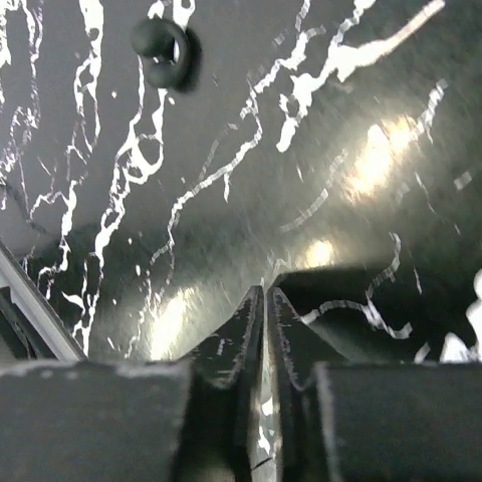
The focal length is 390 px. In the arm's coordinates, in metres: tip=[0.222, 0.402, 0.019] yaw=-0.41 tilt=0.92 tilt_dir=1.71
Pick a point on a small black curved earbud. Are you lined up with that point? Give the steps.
Small black curved earbud: pixel (156, 35)
Spot straight below the gripper: (263, 296)
Offset right in the image ≈ -0.047 m
Offset up in the image ≈ 0.103 m
Image right, in the arm's axes = (cos(yaw), sin(yaw)) = (cos(-0.41), sin(-0.41)) = (0.917, -0.399)
Image up, in the arm's axes = (-sin(yaw), cos(yaw)) = (0.399, 0.917)
Move = offset right · image right + offset up · image up = -0.047 · (0.917, -0.399) + 0.103 · (0.399, 0.917) = (-0.002, 0.113) m
Target = tip + move = (0.222, 0.402) + (-0.002, 0.113) = (0.220, 0.515) m
Length of the move = √((-0.002)² + 0.113²) = 0.113 m
Lined up (within 0.02 m)? 0.113 ≥ 0.02, so no
